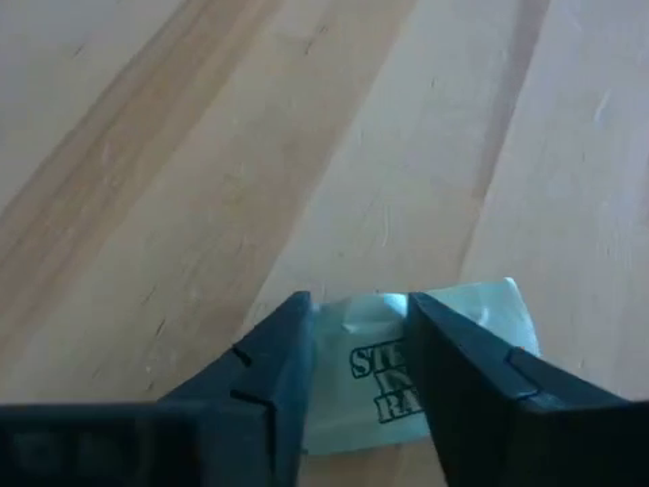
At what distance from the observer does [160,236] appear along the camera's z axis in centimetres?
11.4

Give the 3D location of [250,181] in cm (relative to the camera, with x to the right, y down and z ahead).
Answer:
(-2.0, -1.7, 12.2)

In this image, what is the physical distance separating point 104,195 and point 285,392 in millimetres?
82

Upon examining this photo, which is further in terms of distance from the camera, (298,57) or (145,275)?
(298,57)

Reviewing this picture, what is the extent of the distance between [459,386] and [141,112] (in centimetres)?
11.4

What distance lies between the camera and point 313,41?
146mm

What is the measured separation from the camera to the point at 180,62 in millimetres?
140

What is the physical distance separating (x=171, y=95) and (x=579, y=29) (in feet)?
0.467

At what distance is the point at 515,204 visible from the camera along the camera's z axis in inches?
4.80

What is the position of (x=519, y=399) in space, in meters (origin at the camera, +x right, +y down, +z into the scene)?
(0.027, 0.022, 0.060)

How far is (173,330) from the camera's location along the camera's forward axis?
10.4 centimetres

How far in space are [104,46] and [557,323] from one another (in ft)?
0.514

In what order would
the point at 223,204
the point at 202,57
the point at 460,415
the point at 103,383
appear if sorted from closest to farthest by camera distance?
the point at 460,415 → the point at 103,383 → the point at 223,204 → the point at 202,57

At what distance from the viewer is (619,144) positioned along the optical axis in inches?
5.22

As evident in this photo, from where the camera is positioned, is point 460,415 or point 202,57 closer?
point 460,415

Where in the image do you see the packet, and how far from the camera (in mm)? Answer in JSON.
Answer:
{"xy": [364, 390], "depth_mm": 93}

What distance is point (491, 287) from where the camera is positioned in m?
0.102

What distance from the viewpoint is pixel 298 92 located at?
0.136 meters
